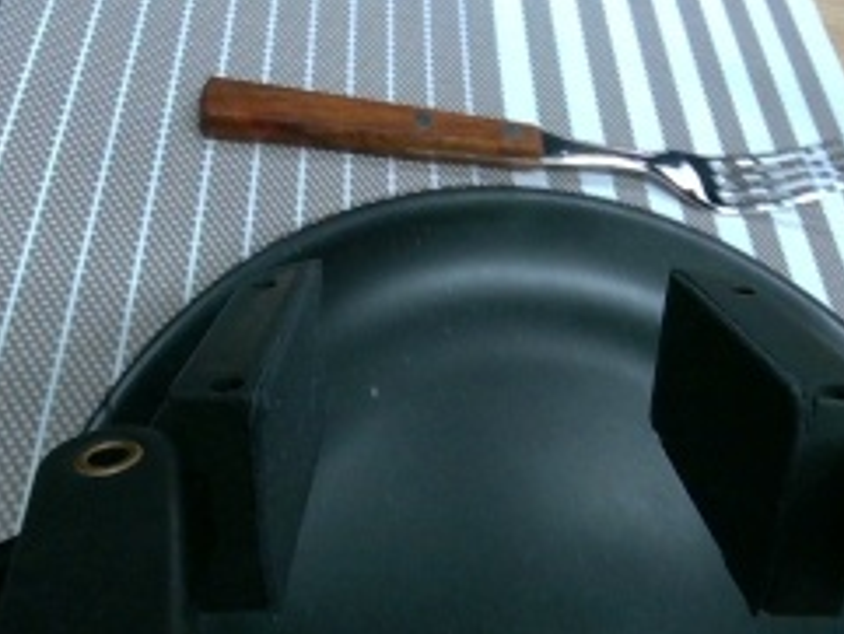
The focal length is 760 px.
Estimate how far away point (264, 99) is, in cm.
21.1
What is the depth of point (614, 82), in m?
0.268
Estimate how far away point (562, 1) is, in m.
0.285
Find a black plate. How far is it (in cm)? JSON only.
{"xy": [513, 590], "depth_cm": 16.1}
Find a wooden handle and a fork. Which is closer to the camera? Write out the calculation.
Wooden handle: pixel (250, 113), depth ≈ 20.8 cm
Fork: pixel (740, 183), depth ≈ 25.6 cm
Comparison: 20.8 < 25.6
Closer: wooden handle
